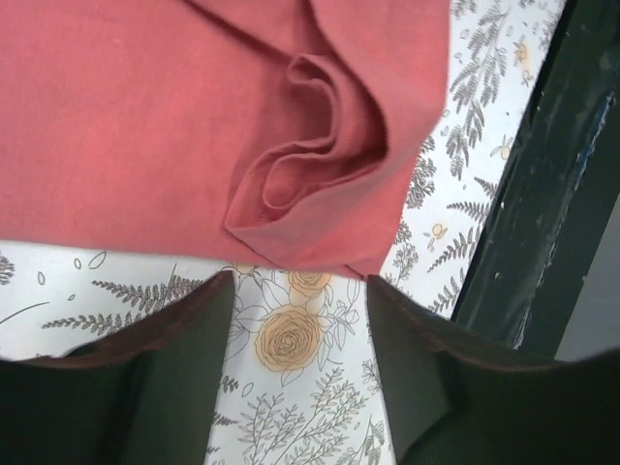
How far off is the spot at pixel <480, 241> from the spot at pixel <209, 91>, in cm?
roughly 20.0 centimeters
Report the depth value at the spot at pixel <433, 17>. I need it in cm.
roughly 18.7 centimeters
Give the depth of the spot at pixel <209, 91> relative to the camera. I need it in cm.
roughly 17.2 centimeters
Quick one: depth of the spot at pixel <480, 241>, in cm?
roughly 26.1 centimeters
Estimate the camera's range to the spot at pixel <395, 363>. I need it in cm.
roughly 10.1 centimeters
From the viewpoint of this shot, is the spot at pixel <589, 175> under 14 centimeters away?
no
